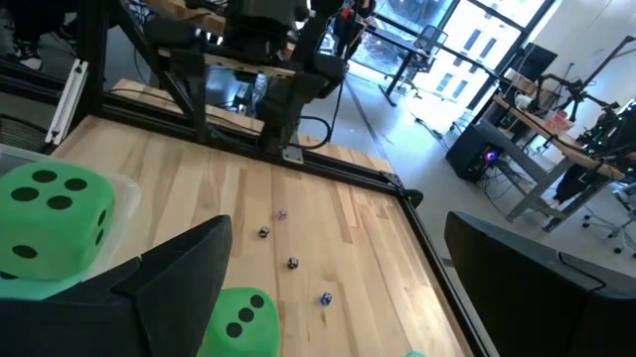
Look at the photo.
> How far ahead of the fingertips is the bright green die at [56, 196], measured along the gripper's pointing direction? Give it in centimetres.
15.4 cm
> In the left-right direction, how far is the bright green die at [56, 196] from the fingers? Give it in centimetres.
23.4 cm left
